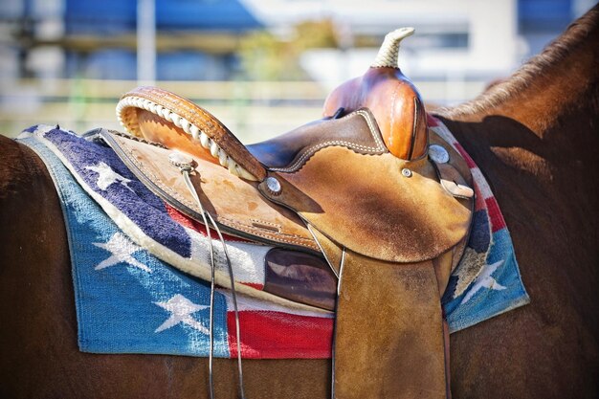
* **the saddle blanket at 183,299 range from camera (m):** 1.46
